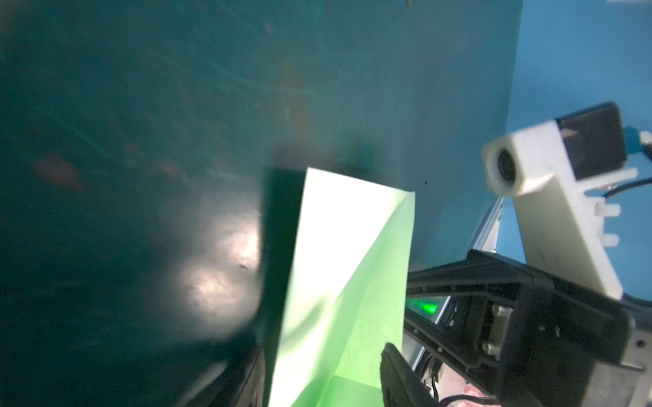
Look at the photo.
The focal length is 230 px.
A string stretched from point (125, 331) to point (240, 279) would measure 3.3 cm.
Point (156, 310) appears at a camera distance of 6.6 cm.
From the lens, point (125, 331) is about 6.1 cm away.
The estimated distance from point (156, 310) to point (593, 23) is 49.2 cm.
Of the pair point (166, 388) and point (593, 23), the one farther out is point (593, 23).
